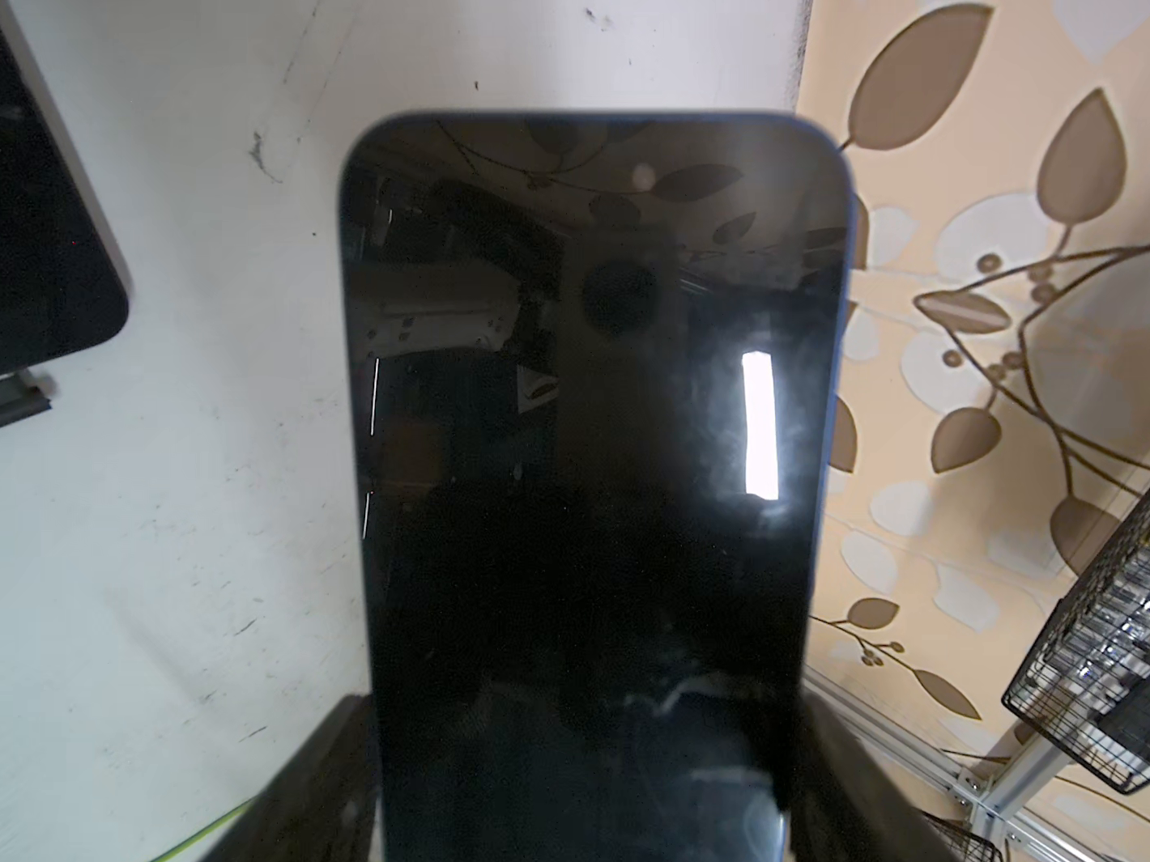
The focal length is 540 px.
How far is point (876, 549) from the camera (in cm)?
67.4
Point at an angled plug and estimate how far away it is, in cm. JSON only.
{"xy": [1, 406], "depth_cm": 14.9}
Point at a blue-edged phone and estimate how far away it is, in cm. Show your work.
Position in the image: (590, 457)
Endpoints: (357, 508), (821, 508)
Size in the image = 821 − 357 = 464 px
Real size ≈ 7.2 cm
Distance = focal length × real size / size in the image = 540 × 7.2 / 464 = 8.4 cm
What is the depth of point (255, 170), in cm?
18.0
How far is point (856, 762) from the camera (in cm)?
7.7
